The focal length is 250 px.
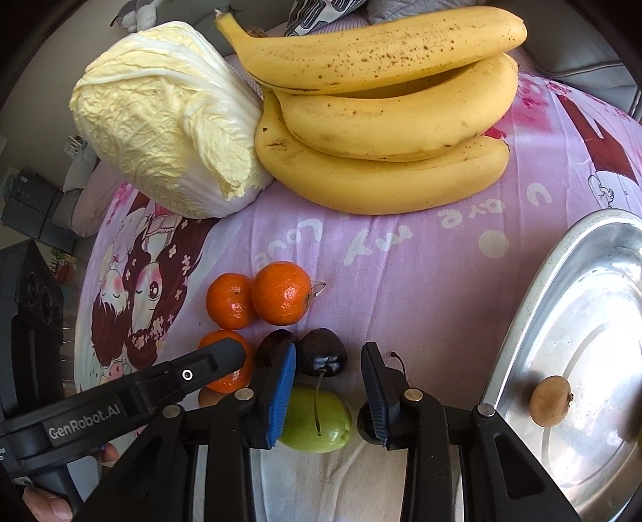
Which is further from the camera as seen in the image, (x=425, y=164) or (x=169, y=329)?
(x=169, y=329)

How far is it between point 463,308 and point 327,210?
0.107 meters

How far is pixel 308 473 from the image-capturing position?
122 mm

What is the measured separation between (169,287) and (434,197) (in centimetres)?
24.2

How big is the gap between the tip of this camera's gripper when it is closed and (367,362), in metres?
0.030

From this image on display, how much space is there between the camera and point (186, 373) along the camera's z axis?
0.097 m

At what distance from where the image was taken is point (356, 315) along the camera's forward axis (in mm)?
139

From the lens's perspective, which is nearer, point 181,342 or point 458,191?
point 458,191

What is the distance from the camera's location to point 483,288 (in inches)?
4.47

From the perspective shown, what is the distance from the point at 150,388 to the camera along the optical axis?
7.0 cm

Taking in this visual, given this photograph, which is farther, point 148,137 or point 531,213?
point 531,213

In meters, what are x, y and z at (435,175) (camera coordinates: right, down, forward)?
(0.063, -0.062, 0.122)

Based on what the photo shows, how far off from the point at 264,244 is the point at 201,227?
3.50 inches

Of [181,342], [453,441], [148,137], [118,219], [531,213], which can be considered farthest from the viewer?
[118,219]

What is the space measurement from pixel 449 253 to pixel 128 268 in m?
0.357

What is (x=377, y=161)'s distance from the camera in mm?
127

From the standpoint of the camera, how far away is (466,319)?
114 millimetres

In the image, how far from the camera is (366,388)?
0.329 feet

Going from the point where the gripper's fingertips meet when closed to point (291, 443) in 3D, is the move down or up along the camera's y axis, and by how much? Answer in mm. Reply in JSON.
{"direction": "down", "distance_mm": 48}

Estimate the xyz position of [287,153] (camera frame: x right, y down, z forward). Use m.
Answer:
(-0.023, -0.079, 0.134)

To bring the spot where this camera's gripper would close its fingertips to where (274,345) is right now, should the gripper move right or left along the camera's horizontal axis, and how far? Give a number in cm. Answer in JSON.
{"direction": "left", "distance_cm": 3.0}

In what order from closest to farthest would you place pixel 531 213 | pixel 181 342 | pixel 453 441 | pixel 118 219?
pixel 453 441 → pixel 531 213 → pixel 181 342 → pixel 118 219

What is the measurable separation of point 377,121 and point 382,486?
0.197 metres

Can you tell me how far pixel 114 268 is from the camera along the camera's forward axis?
0.265 meters

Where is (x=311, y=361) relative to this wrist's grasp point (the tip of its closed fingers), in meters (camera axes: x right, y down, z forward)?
(-0.008, 0.005, -0.005)

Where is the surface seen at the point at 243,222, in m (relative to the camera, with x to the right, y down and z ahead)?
(-0.067, -0.050, 0.190)
